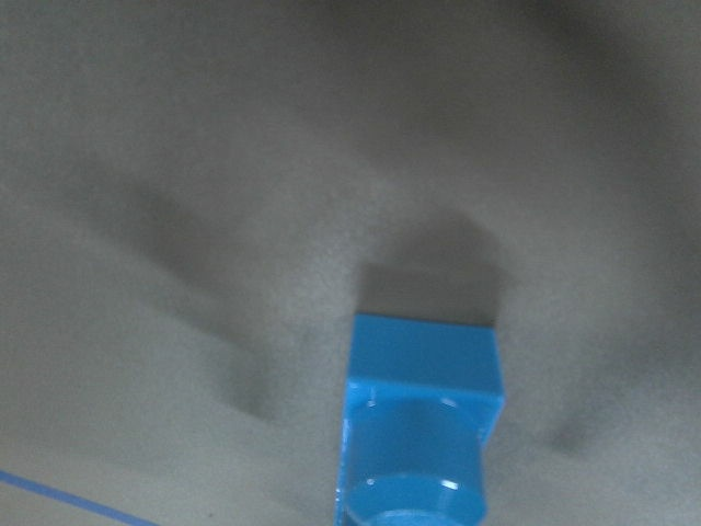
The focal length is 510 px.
(1) which one is more distant pixel column 18, row 114 or pixel column 636, row 358
Reply in plain English.
Solution: Between pixel column 18, row 114 and pixel column 636, row 358, the object deeper in the scene is pixel column 636, row 358.
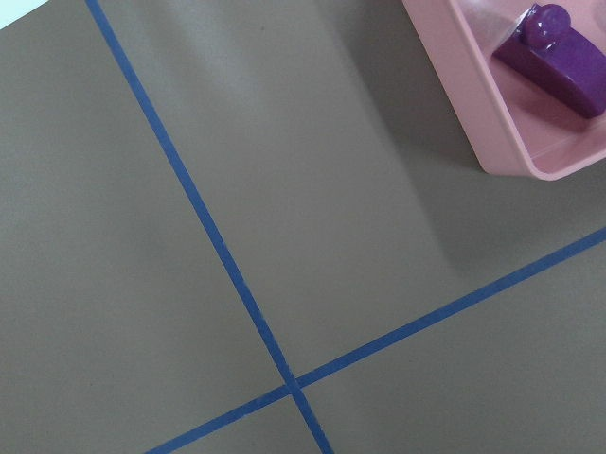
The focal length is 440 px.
(2) which one is more distant pixel column 293, row 367 or the purple block at column 560, row 56
Reply in plain English.
Solution: Between pixel column 293, row 367 and the purple block at column 560, row 56, the object deeper in the scene is pixel column 293, row 367.
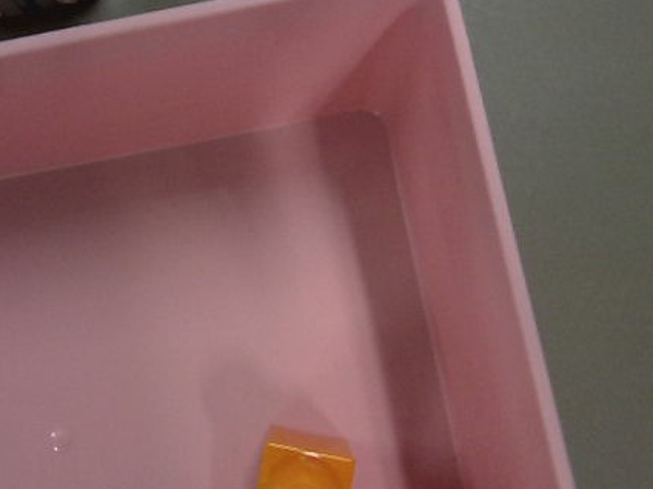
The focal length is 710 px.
(3) which one is more distant pixel column 241, row 42 or pixel column 556, row 368
Reply in plain English.
Solution: Between pixel column 241, row 42 and pixel column 556, row 368, the object deeper in the scene is pixel column 556, row 368.
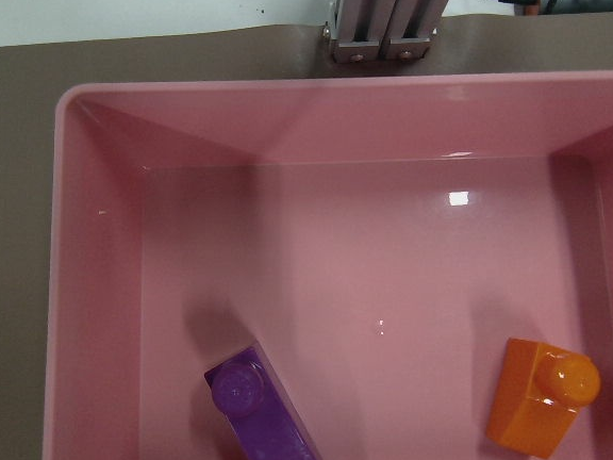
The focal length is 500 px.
(4) which one is more distant the purple plastic brick at column 267, row 424 or pixel column 601, row 236
Reply in plain English.
Solution: Between the purple plastic brick at column 267, row 424 and pixel column 601, row 236, the object deeper in the scene is pixel column 601, row 236.
